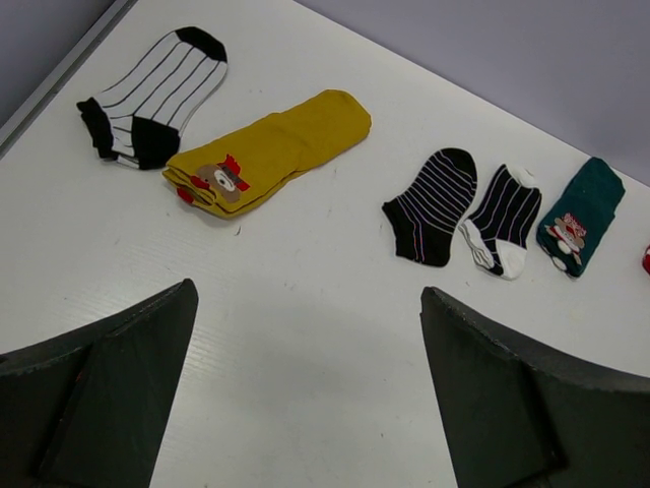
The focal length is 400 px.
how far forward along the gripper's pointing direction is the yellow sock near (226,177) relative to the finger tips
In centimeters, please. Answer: 23.7
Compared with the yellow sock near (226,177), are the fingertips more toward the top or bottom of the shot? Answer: bottom
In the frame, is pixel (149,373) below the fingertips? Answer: yes
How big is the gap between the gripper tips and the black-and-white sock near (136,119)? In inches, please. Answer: 13.8
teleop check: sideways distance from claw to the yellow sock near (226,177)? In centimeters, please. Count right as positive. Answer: -9.8
